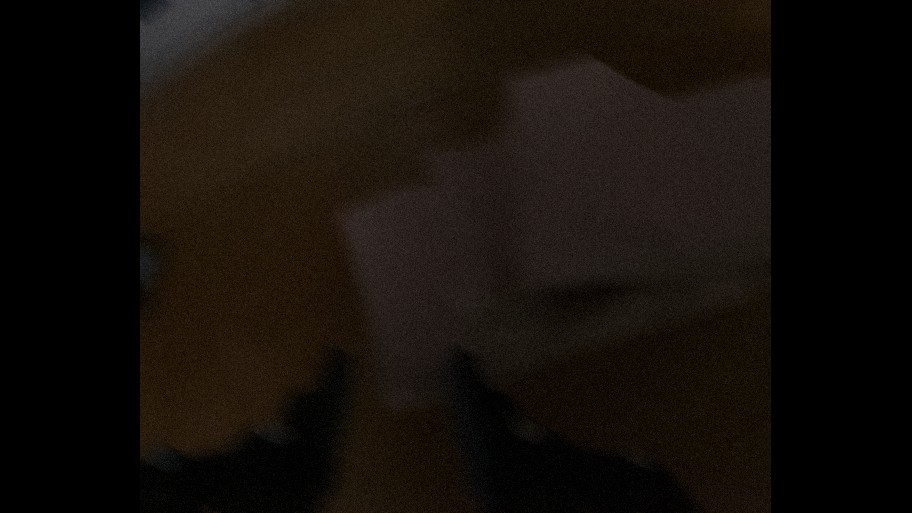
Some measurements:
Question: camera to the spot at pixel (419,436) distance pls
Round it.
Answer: Roughly 7 in

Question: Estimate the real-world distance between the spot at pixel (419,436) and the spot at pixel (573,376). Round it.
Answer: Roughly 3 in

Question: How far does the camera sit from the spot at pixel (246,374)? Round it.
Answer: Roughly 9 in

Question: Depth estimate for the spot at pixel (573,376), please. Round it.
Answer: Roughly 7 in

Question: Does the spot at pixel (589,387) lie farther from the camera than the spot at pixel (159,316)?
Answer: No

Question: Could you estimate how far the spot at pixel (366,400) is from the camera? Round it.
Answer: Roughly 8 in

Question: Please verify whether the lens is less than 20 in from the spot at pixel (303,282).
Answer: Yes

